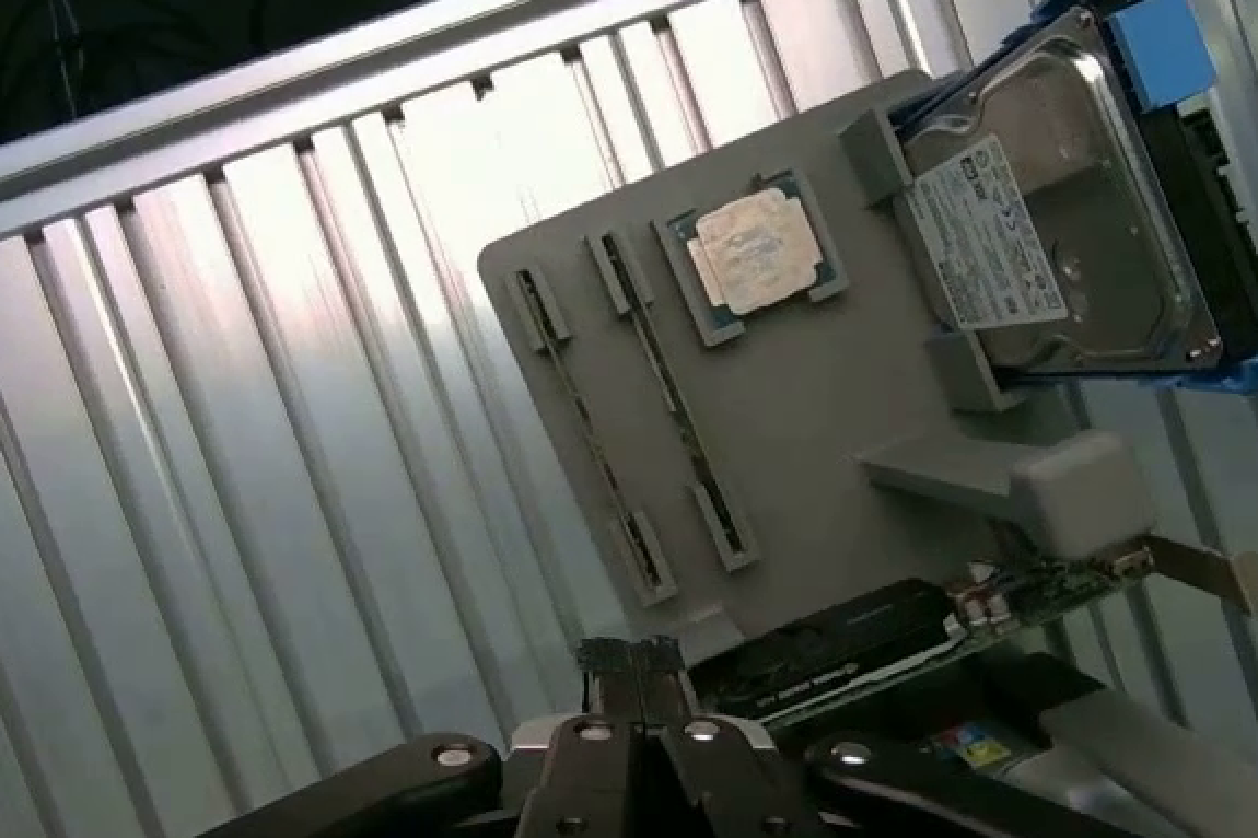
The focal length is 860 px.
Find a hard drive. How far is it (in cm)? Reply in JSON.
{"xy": [1075, 230], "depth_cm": 24.6}
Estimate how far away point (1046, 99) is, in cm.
23.6
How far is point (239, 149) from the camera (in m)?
0.362
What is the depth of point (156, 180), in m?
0.362
